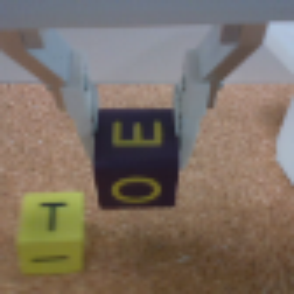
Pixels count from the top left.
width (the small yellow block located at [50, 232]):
3.3 cm.
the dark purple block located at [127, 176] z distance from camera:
18.1 cm.
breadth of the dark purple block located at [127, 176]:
3.9 cm.
